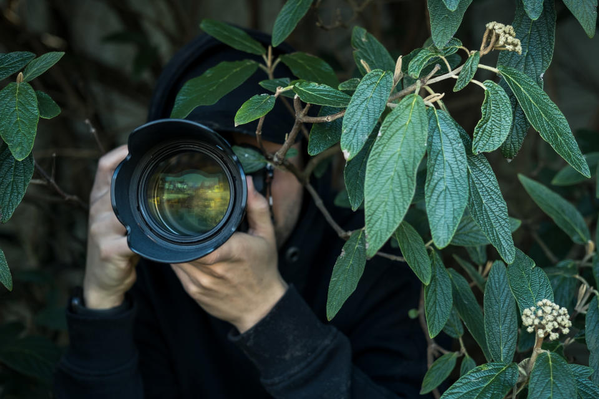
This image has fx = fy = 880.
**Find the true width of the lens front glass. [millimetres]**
69 millimeters

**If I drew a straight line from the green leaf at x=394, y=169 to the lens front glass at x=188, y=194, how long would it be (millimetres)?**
243 millimeters

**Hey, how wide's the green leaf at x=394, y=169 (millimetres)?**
47 millimeters

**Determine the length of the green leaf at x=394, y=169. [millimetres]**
97 millimeters

